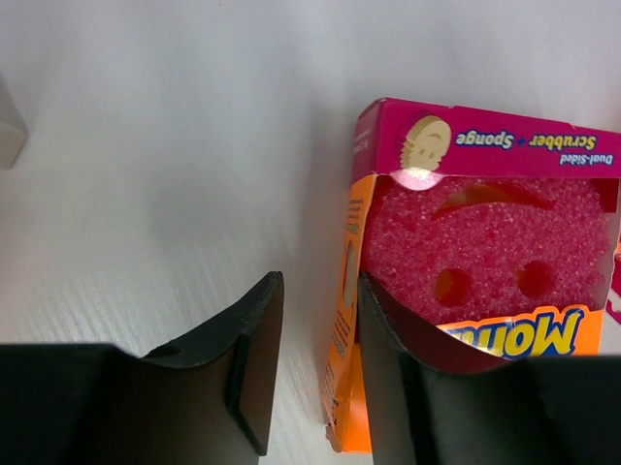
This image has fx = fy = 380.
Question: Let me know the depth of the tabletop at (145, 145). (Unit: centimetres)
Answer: 15.4 centimetres

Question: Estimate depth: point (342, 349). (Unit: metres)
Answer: 0.144 metres

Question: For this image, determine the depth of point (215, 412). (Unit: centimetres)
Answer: 6.1 centimetres

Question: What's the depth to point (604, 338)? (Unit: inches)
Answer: 8.0 inches

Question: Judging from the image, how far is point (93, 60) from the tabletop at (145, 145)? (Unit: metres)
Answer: 0.038 metres

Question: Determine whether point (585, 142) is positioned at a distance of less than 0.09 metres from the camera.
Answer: no

